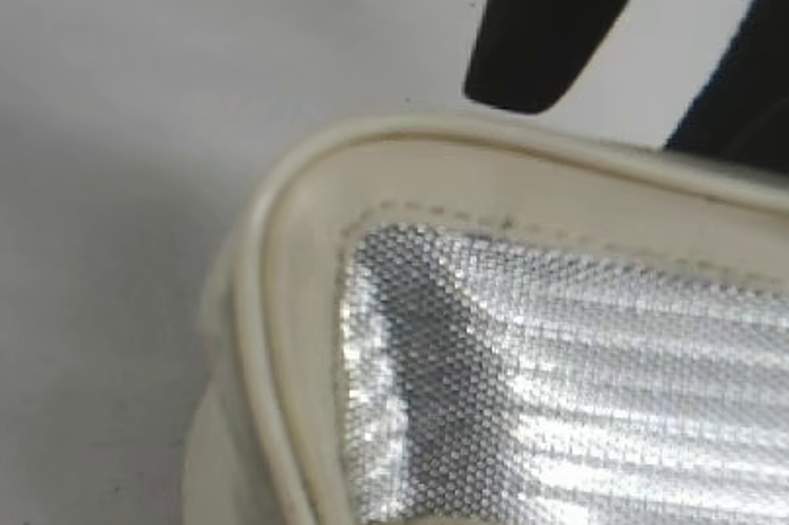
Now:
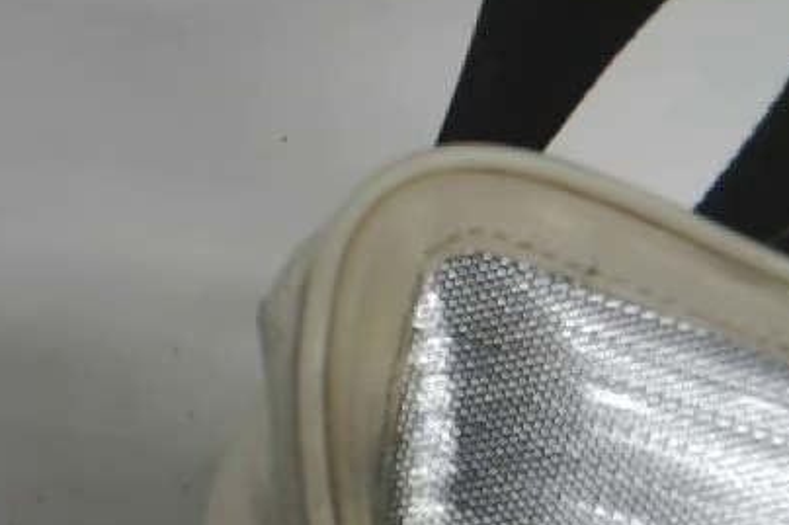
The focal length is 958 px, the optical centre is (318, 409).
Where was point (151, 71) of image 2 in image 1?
out of view
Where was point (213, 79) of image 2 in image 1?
out of view
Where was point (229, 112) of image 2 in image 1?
out of view
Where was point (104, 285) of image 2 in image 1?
[290, 92]
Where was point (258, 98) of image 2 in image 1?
out of view
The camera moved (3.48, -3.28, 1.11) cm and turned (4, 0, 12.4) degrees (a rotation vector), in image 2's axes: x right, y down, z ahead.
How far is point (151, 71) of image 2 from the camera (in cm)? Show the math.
In image 1: out of view, so can't triangulate
Depth: about 28.8 cm
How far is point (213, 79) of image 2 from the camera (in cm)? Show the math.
In image 1: out of view, so can't triangulate
Depth: about 28.9 cm
